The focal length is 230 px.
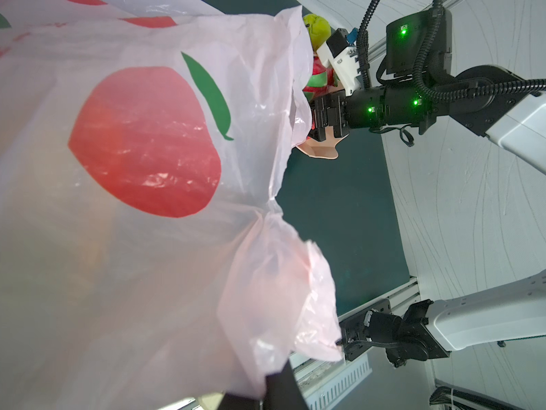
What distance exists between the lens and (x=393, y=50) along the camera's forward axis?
30.7 cm

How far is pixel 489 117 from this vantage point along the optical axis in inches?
10.56

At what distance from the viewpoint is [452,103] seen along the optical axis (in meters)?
0.281

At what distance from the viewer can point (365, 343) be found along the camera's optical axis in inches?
19.06

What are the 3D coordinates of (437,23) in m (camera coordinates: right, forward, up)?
(0.187, 0.268, 0.193)

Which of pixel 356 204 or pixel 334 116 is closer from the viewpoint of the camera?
pixel 334 116

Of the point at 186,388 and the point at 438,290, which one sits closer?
the point at 186,388

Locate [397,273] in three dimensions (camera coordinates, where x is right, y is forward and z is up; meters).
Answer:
(0.341, 0.660, -0.177)

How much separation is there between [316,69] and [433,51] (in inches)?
6.36

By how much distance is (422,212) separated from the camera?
0.708m

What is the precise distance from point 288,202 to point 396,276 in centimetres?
42.5

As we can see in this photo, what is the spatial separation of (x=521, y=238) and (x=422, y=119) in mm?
500

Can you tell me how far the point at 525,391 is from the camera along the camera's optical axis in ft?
1.942

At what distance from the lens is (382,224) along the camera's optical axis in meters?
0.650

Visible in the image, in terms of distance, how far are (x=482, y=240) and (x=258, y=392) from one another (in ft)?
2.553

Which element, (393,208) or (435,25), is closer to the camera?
(435,25)

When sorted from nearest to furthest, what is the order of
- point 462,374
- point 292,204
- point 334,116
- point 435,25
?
point 435,25 < point 334,116 < point 292,204 < point 462,374

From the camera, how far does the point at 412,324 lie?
43.0 centimetres

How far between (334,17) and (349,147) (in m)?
0.372

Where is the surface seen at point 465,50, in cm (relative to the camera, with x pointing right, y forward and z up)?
(51.6, 63.7, 38.8)

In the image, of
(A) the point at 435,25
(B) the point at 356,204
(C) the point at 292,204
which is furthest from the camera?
(B) the point at 356,204

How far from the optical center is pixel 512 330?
0.333 m

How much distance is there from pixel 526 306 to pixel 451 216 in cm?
39.3
